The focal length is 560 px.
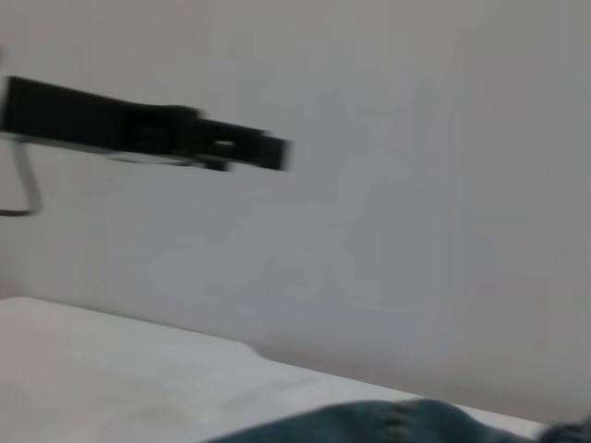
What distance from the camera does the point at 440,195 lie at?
1.416 feet

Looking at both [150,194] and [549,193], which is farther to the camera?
[150,194]

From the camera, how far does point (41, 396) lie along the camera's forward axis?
1.460 ft

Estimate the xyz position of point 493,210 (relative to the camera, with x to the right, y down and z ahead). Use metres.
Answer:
(0.141, -0.009, 0.412)

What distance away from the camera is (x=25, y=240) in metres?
0.732

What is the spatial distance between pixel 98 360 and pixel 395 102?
0.350m

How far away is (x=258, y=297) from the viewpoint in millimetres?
543

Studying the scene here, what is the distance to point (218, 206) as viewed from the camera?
55.3 cm

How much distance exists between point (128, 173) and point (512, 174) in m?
0.400

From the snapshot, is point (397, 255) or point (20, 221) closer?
point (397, 255)

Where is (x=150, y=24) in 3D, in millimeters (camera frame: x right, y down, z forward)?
(-152, -199, 565)

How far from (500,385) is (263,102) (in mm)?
307

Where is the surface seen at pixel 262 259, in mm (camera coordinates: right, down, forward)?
(-37, 35, 533)

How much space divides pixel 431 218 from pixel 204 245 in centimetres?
24.2

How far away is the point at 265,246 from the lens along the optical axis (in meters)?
0.529

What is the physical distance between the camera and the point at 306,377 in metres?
0.476

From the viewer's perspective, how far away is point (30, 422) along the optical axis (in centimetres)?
40.4

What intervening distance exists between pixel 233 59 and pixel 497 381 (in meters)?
0.357

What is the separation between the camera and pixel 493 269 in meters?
0.419

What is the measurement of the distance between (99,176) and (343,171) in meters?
0.313
